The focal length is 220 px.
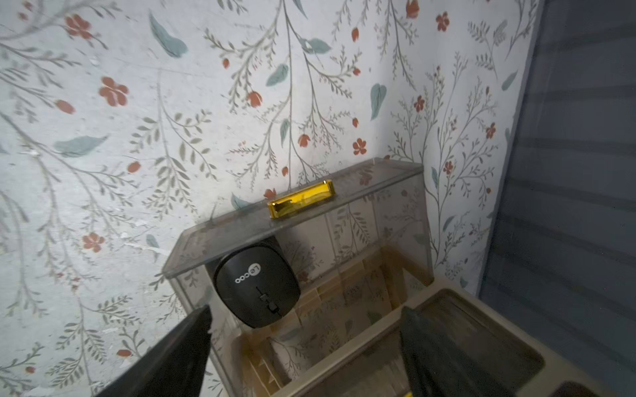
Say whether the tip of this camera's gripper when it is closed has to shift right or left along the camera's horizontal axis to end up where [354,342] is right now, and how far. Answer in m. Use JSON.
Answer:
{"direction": "right", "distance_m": 0.035}

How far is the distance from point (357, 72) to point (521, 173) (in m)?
0.323

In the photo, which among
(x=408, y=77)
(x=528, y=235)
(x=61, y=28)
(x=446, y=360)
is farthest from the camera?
(x=528, y=235)

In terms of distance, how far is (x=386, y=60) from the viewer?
0.212 m

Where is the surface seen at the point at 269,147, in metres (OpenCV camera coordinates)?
(-0.034, -0.039, 0.195)

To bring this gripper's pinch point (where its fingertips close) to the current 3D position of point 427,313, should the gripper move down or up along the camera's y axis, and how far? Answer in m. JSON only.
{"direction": "down", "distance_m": 0.040}

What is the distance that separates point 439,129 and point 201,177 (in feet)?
0.839

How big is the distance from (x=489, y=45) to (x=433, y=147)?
120 millimetres

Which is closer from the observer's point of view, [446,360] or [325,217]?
[446,360]

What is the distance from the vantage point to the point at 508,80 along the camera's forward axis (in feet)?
0.898

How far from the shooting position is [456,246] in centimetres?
32.3

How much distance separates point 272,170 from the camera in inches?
7.91

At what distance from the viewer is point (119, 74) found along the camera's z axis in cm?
14.9

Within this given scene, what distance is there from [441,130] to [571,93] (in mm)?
195

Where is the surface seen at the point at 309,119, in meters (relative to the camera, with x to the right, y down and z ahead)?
(0.000, -0.063, 0.201)

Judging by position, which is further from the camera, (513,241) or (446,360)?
(513,241)

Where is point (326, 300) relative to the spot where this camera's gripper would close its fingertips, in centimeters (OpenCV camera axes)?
(2.0, 6.5, 16.7)

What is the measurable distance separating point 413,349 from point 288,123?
0.552 ft

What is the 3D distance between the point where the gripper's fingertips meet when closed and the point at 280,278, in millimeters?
93

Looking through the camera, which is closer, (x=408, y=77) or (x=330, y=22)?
(x=330, y=22)

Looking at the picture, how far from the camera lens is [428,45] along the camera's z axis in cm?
22.4

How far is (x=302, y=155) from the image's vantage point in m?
0.207

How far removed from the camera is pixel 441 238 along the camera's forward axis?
0.305m

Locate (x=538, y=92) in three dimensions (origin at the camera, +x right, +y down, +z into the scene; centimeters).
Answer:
(32.4, -13.5, 31.3)

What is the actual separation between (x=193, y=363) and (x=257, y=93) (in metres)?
0.167

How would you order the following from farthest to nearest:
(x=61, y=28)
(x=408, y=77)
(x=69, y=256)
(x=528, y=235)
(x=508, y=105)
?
(x=528, y=235) → (x=508, y=105) → (x=408, y=77) → (x=69, y=256) → (x=61, y=28)

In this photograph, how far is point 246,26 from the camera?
16.7 centimetres
